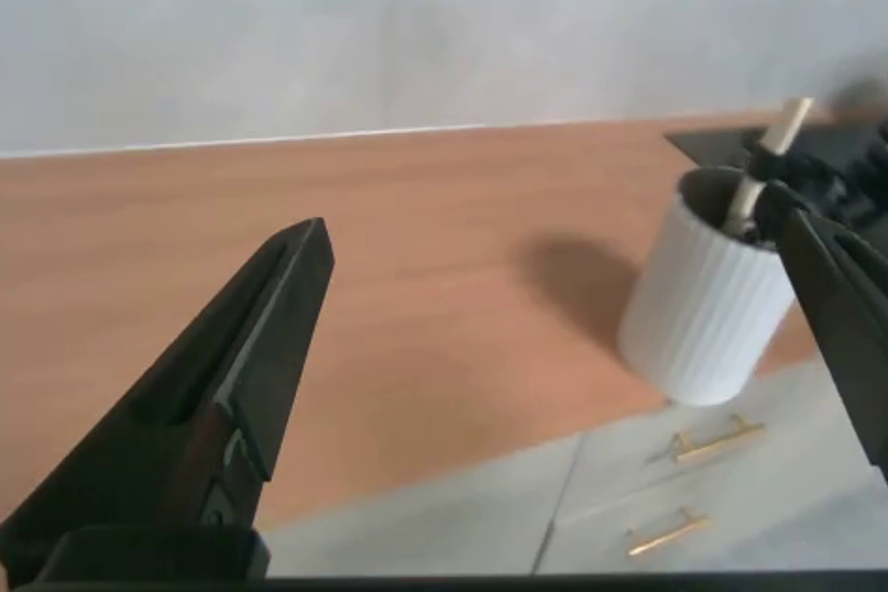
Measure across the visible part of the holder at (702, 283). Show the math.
Actual size: about 13.5 cm
Edge pixels: (648, 260), (782, 318)
Size in the image = sqrt((782 - 648)^2 + (318 - 260)^2) = 146 px
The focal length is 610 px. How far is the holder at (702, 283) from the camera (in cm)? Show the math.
Depth = focal length * actual size / size in the image = 610 * 13.5 / 146 = 56.4 cm
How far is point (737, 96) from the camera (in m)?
1.256
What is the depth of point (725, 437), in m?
0.781
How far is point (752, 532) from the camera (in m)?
1.396
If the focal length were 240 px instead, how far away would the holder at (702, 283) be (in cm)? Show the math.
Depth = focal length * actual size / size in the image = 240 * 13.5 / 146 = 22.2 cm
